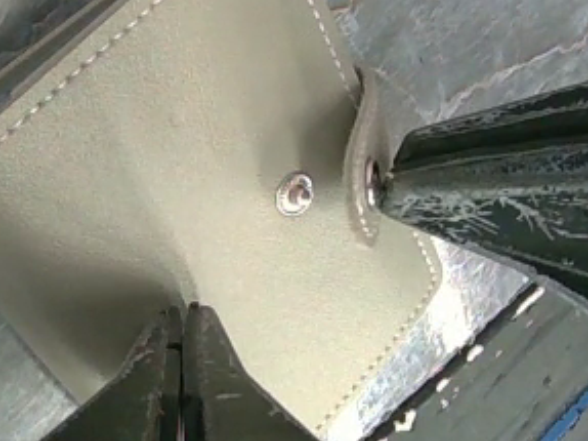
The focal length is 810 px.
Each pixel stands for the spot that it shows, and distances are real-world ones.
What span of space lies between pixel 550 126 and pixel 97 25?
0.077 metres

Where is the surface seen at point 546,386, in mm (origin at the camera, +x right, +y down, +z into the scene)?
(84, 56, 281)

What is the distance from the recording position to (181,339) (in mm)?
127

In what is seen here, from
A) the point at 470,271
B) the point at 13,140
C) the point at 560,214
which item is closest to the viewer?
the point at 13,140

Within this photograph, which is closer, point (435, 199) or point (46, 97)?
point (46, 97)

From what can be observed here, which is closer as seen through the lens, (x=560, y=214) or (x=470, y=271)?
(x=560, y=214)

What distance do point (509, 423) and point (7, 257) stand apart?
197mm

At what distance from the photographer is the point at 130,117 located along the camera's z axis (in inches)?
5.06

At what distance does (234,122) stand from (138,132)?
2.0cm

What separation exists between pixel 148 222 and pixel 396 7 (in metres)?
0.086

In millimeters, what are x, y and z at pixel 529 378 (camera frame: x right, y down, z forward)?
(76, 52, 272)

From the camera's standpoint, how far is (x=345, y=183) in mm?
163

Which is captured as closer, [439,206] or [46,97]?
[46,97]

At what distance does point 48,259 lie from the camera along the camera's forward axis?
12.6cm

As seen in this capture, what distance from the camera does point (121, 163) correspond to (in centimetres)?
13.0

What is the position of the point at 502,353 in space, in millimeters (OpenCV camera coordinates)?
(64, 41, 258)

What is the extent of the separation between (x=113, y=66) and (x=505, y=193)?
0.225 feet

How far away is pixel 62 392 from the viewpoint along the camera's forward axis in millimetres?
152

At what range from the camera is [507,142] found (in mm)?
146

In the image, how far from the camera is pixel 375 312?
0.596 ft

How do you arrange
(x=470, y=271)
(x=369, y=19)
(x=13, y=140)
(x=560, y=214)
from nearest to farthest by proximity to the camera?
(x=13, y=140) < (x=560, y=214) < (x=369, y=19) < (x=470, y=271)

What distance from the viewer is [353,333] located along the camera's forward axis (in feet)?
0.586
